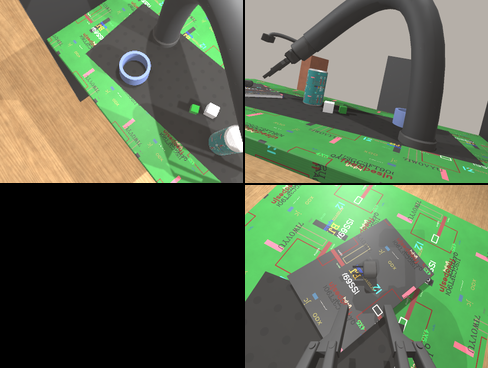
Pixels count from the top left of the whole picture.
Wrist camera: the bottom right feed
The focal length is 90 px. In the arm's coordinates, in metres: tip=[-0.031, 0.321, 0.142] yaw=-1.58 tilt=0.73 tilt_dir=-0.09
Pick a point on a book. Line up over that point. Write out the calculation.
Book: at (360, 294)
Spot straight below the gripper: (364, 304)
Error right in the image ≈ -0.006 m
Error up in the image ≈ 0.018 m
Image right, in the arm's axes = (cos(yaw), sin(yaw)) = (cos(-1.58), sin(-1.58)) = (-0.009, -1.000)
Image up, in the arm's axes = (-sin(yaw), cos(yaw)) = (1.000, -0.009)
Move = error right × image right + error up × image up = -0.006 × (-0.009, -1.000) + 0.018 × (1.000, -0.009) = (0.018, 0.006) m
Goal = tip + move = (-0.031, 0.321) + (0.018, 0.006) = (-0.013, 0.327) m
Distance to move = √(0.018² + 0.006²) = 0.019 m
Lined up before the move (within 0.02 m)? 0.019 < 0.02, so yes
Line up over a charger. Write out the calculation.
Charger: at (368, 269)
Spot straight below the gripper: (364, 304)
Error right in the image ≈ 0.005 m
Error up in the image ≈ 0.057 m
Image right, in the arm's axes = (cos(yaw), sin(yaw)) = (cos(-1.58), sin(-1.58)) = (-0.009, -1.000)
Image up, in the arm's axes = (-sin(yaw), cos(yaw)) = (1.000, -0.009)
Move = error right × image right + error up × image up = 0.005 × (-0.009, -1.000) + 0.057 × (1.000, -0.009) = (0.057, -0.006) m
Goal = tip + move = (-0.031, 0.321) + (0.057, -0.006) = (0.026, 0.315) m
Distance to move = √(0.057² + (-0.006)²) = 0.057 m
Lined up before the move (within 0.02 m)? 0.057 ≥ 0.02, so no
